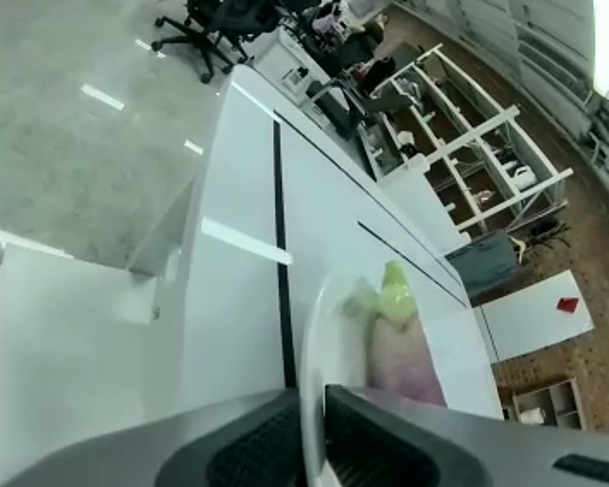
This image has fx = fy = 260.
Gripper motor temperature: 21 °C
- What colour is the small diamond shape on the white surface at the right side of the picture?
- Red
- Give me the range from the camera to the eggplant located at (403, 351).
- It's 12 cm away.
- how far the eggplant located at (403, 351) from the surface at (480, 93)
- Best guess: 396 cm.
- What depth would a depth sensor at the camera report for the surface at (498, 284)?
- It's roughly 211 cm from the lens.
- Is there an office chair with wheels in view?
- Yes, at the top.
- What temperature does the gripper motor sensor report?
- 21 °C
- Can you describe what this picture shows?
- A gripper holds the edge of a white plate beside a pink and green toy vegetable on a white table, with office chairs and a white-framed rack in the background.
